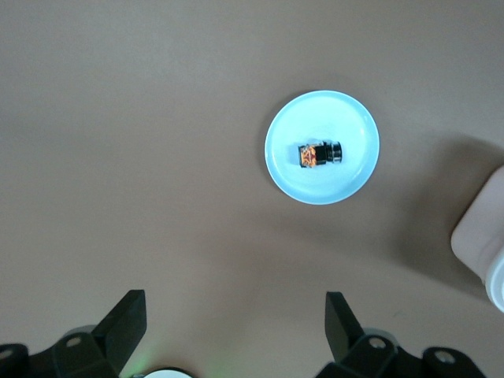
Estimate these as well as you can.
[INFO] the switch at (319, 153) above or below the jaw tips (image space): Above.
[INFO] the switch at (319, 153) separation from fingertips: 362 mm.
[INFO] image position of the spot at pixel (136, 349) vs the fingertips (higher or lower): Lower.
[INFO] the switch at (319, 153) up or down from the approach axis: Up.
